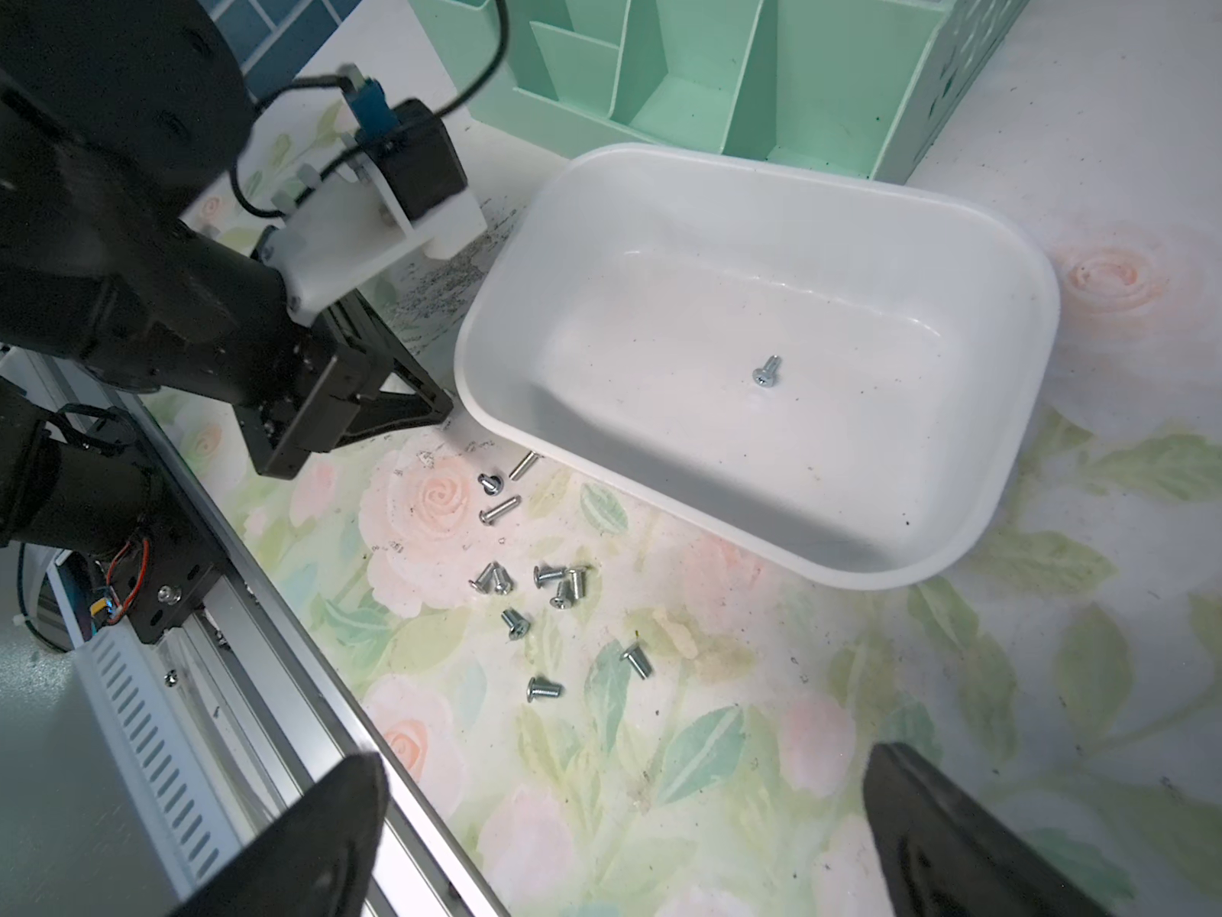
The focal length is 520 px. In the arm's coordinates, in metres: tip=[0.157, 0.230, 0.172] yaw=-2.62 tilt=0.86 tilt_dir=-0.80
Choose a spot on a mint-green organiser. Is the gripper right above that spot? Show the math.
Mint-green organiser: pixel (815, 84)
Where the gripper would land: (706, 715)
Gap right in the image: about 0.082 m
Gap up in the image: about 0.297 m
Image right, in the arm's axes = (cos(yaw), sin(yaw)) = (cos(-2.62), sin(-2.62)) = (-0.867, -0.498)
Image up, in the arm's axes = (-sin(yaw), cos(yaw)) = (0.498, -0.867)
Move = gap right * image right + gap up * image up = 0.082 * (-0.867, -0.498) + 0.297 * (0.498, -0.867) = (0.077, -0.298) m
Goal = tip + move = (0.157, 0.230) + (0.077, -0.298) = (0.234, -0.068) m
Length of the move = sqrt(0.077^2 + (-0.298)^2) = 0.308 m
Lined up (within 0.02 m)? 0.308 >= 0.02, so no
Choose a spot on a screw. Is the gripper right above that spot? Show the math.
Screw: pixel (540, 689)
Where the gripper would land: (706, 715)
Gap right in the image: about -0.083 m
Gap up in the image: about 0.010 m
Image right, in the arm's axes = (cos(yaw), sin(yaw)) = (cos(-2.62), sin(-2.62)) = (-0.867, -0.498)
Image up, in the arm's axes = (-sin(yaw), cos(yaw)) = (0.498, -0.867)
Move = gap right * image right + gap up * image up = -0.083 * (-0.867, -0.498) + 0.010 * (0.498, -0.867) = (0.077, 0.033) m
Goal = tip + move = (0.157, 0.230) + (0.077, 0.033) = (0.234, 0.263) m
Length of the move = sqrt(0.077^2 + 0.033^2) = 0.084 m
Lined up (within 0.02 m)? 0.084 >= 0.02, so no
